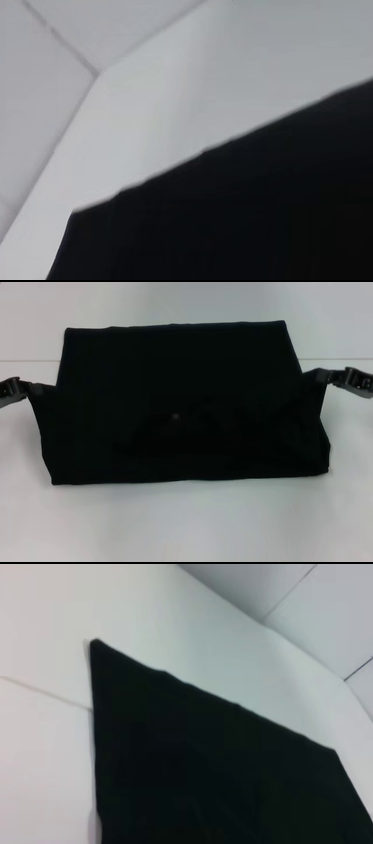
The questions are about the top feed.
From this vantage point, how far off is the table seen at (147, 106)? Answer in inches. 33.0in
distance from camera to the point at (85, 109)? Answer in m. 1.095m
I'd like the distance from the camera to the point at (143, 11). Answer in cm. 102.5cm
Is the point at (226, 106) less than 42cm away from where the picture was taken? no
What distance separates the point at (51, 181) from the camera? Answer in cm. 92.6cm
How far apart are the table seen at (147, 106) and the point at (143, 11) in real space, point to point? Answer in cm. 27.9cm
